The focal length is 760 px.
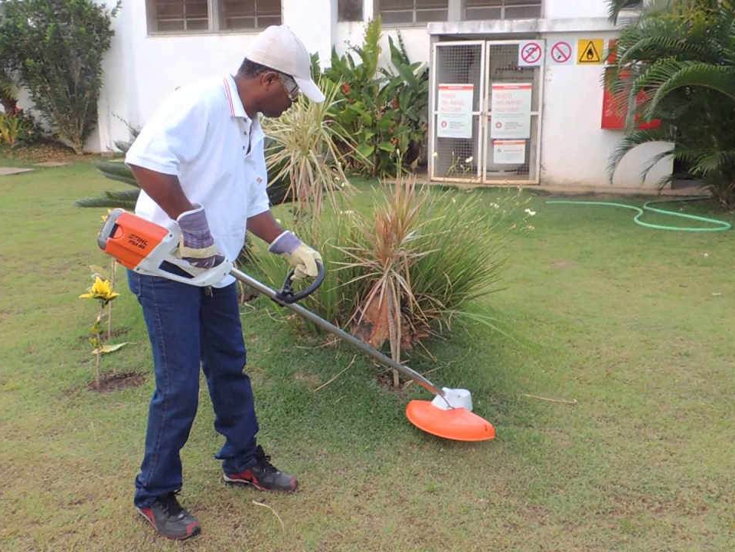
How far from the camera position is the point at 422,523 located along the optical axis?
9.41 ft

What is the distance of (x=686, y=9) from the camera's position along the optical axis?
8.57 metres

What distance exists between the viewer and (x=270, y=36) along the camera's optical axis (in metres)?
2.59

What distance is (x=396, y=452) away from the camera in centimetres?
338

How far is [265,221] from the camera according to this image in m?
3.00

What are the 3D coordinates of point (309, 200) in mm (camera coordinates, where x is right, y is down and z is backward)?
(-362, -472, -4714)

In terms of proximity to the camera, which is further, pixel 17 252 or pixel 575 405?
pixel 17 252

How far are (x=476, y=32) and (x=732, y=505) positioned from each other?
8727mm

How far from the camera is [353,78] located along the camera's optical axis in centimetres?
1169

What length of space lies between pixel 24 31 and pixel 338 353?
12412 millimetres

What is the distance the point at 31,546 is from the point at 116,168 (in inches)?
118

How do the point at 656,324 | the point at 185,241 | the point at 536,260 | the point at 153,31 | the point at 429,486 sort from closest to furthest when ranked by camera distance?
1. the point at 185,241
2. the point at 429,486
3. the point at 656,324
4. the point at 536,260
5. the point at 153,31

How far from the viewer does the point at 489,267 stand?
14.5 ft

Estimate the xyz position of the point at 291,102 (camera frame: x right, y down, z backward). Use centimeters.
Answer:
(-28, -63, -272)

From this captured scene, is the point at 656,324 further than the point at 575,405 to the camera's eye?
Yes

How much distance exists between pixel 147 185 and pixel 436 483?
5.53 feet

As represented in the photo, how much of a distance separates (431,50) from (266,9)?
4.48 metres

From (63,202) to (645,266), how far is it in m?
7.34

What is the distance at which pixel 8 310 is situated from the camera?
5.22 meters

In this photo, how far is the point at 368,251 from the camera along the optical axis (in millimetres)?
3937

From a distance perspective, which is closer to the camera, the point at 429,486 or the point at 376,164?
the point at 429,486

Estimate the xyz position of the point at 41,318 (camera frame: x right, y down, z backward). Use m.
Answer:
(-2.21, 0.29, -5.06)

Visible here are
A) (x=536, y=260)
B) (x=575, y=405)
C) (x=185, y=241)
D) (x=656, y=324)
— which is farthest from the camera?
(x=536, y=260)
